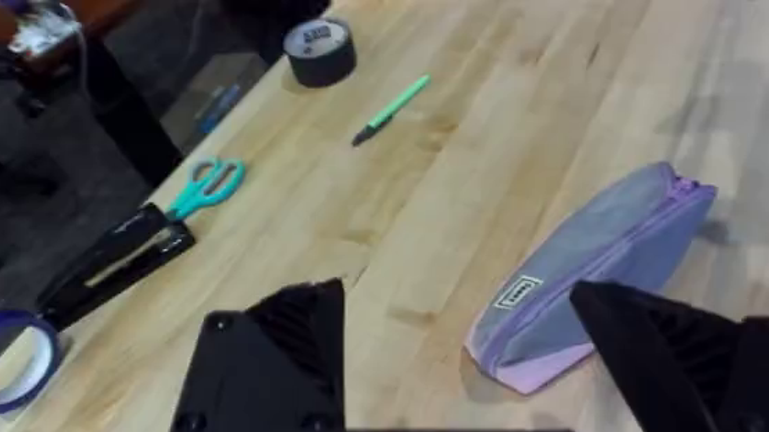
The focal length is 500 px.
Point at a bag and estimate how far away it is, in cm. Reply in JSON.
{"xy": [622, 240], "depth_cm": 38.8}
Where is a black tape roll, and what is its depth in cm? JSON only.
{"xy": [317, 43], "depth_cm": 70.2}
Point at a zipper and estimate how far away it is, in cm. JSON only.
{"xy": [685, 186], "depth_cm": 38.8}
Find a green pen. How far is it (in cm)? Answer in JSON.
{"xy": [377, 123], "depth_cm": 62.4}
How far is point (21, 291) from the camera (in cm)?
181.6
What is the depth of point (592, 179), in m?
0.52
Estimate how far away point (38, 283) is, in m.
1.82
